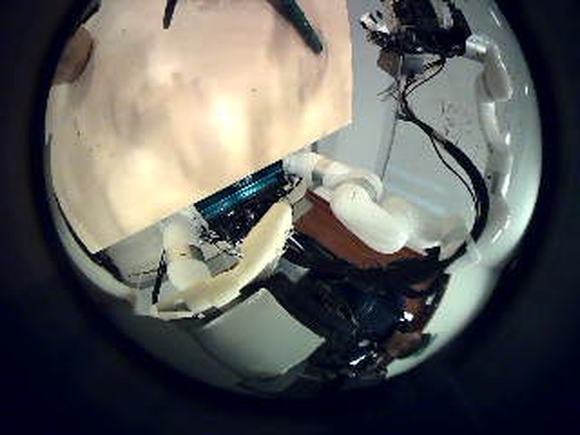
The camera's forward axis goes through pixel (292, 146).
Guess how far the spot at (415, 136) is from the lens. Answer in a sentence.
It's roughly 30.4 in from the lens.
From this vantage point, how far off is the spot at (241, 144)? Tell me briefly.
Estimated at 12.8 in.
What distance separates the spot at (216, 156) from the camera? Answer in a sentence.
It's about 11.4 in away.
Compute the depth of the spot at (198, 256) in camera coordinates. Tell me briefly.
7.7 in, roughly.
